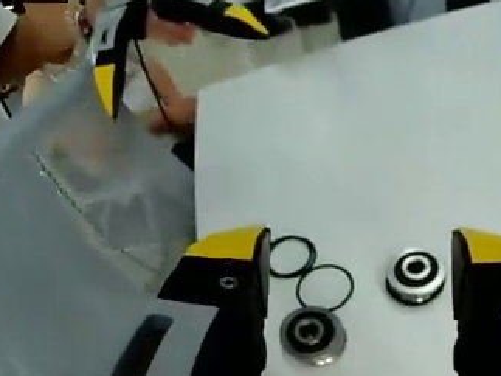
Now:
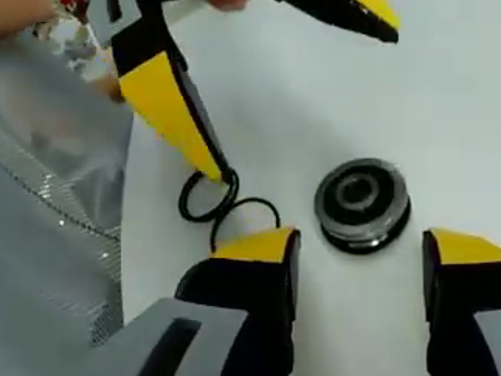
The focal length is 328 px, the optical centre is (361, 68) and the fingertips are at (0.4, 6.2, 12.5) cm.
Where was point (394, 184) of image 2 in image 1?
[438, 263]
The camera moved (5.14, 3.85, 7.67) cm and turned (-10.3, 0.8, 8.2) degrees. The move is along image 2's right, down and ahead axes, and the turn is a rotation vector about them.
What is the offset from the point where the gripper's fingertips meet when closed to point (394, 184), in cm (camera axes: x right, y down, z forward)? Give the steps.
Same point in image 1: (438, 263)
Lens distortion: too large to triangulate
Estimated depth ≈ 13.3 cm
Right of the camera ≈ 1.4 cm
Down from the camera ≈ 4.9 cm
From the fingertips = (right, down, depth) - fingertips = (1.4, 4.9, 13.3) - (0.4, 6.2, 12.5) = (1.0, -1.3, 0.8) cm
Is that point where the fingertips would close? maybe
